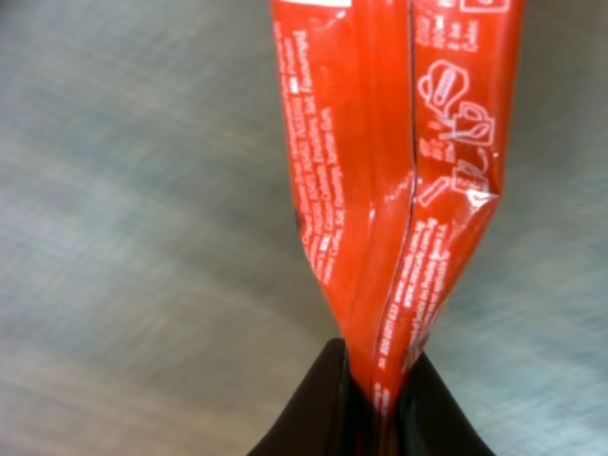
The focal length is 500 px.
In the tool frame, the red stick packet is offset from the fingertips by 5 millimeters right, 64 millimeters up and 6 millimeters back.
